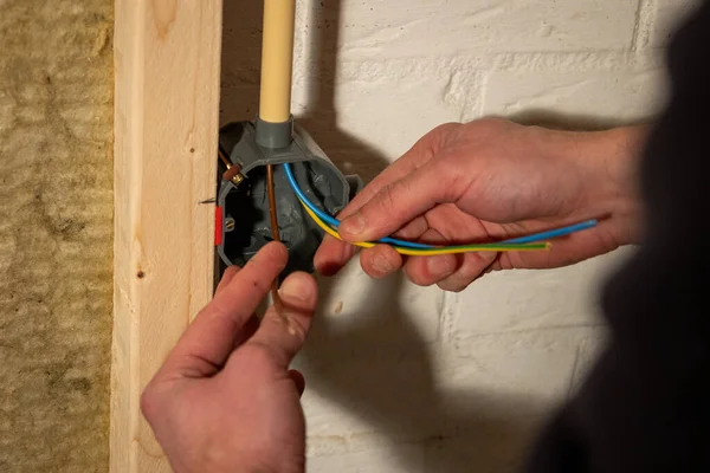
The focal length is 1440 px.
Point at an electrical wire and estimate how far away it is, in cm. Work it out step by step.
Location: (430, 248)
Endpoints: (307, 211), (595, 225)
Size in the image = √((595 − 307)² + (225 − 211)²) = 288 px
Physical size ≈ 14.9 cm
Distance = focal length × physical size ÷ size in the image = 1440 × 14.9 ÷ 288 = 74.5 cm
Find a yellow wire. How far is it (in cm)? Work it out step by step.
Location: (407, 250)
Endpoints: (303, 207), (549, 245)
Size in the image = √((549 − 303)² + (245 − 207)²) = 249 px
Physical size ≈ 12.9 cm
Distance = focal length × physical size ÷ size in the image = 1440 × 12.9 ÷ 249 = 74.6 cm
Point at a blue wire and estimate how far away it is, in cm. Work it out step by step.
Location: (428, 246)
Endpoints: (296, 194), (594, 225)
Size in the image = √((594 − 296)² + (225 − 194)²) = 300 px
Physical size ≈ 15.2 cm
Distance = focal length × physical size ÷ size in the image = 1440 × 15.2 ÷ 300 = 73.0 cm
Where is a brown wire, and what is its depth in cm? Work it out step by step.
Location: (275, 239)
Endpoints: (269, 164), (289, 330)
Size in the image = √((289 − 269)² + (330 − 164)²) = 167 px
Physical size ≈ 8.2 cm
Distance = focal length × physical size ÷ size in the image = 1440 × 8.2 ÷ 167 = 70.7 cm
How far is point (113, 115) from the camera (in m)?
0.721
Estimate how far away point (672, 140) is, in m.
0.520
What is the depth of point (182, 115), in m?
0.692
